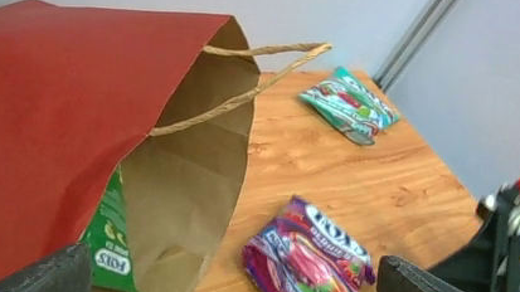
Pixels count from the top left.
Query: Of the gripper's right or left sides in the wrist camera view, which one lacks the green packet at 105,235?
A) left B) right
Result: B
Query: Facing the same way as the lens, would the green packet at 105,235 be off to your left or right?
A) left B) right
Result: A
